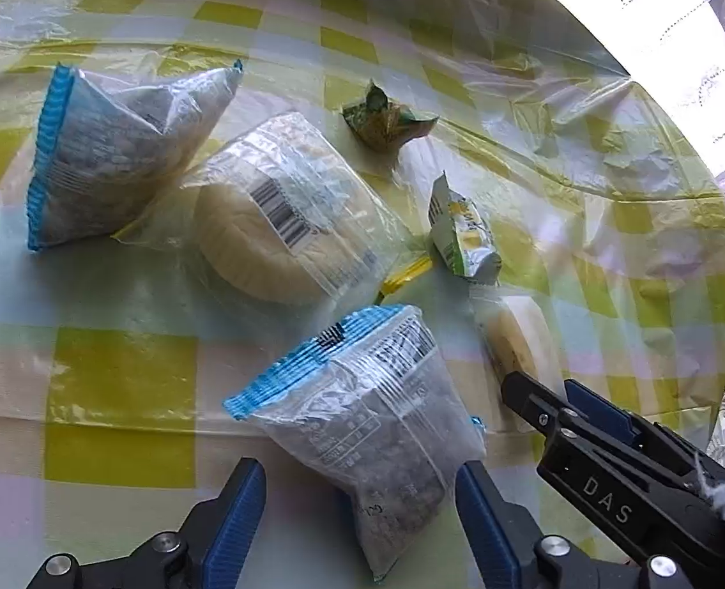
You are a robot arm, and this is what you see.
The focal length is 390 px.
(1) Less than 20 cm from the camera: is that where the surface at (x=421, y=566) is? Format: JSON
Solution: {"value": true}
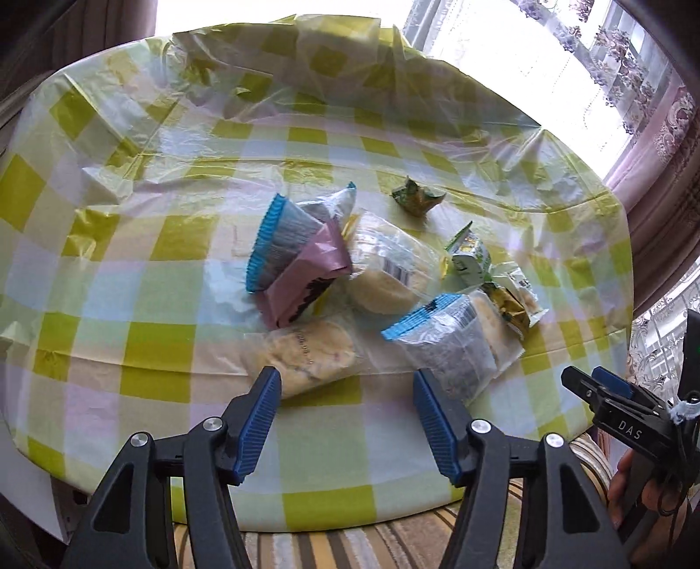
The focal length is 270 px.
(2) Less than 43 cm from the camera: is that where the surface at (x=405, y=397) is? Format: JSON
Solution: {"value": true}
